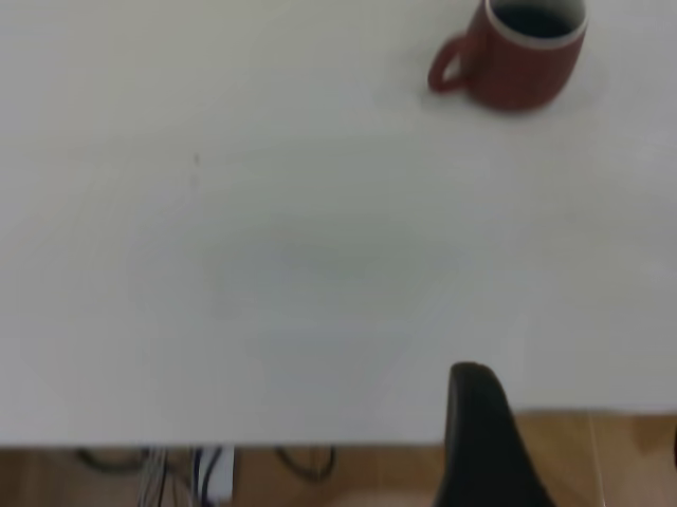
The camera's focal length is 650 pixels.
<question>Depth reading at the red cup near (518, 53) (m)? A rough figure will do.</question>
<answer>0.48 m</answer>
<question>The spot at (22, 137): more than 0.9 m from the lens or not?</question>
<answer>no</answer>
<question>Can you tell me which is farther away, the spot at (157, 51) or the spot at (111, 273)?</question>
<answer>the spot at (157, 51)</answer>
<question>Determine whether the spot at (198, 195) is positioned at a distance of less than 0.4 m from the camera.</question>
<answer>no</answer>
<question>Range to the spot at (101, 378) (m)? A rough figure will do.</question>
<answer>0.46 m</answer>
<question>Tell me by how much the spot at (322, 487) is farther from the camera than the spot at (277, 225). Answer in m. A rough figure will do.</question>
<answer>0.81 m</answer>
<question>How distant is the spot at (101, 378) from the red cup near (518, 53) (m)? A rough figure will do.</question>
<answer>0.38 m</answer>
